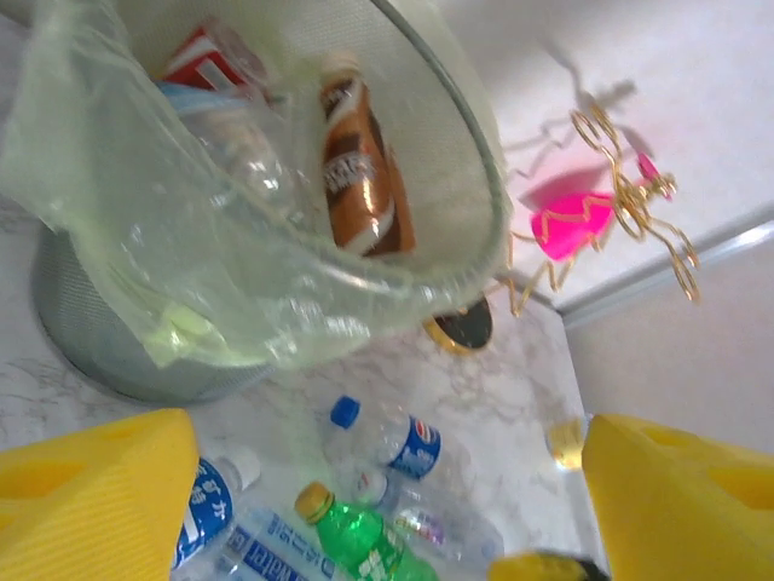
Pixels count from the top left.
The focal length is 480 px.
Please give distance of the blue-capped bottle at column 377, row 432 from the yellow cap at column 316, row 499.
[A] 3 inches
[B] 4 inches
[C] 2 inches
[B]
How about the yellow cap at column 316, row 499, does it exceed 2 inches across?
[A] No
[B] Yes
[A]
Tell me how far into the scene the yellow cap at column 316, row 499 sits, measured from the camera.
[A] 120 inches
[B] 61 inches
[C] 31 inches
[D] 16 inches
[D]
